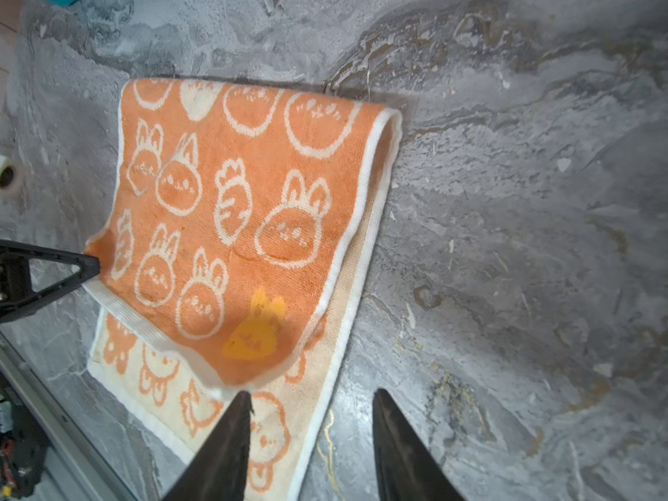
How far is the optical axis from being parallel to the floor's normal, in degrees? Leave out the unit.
22
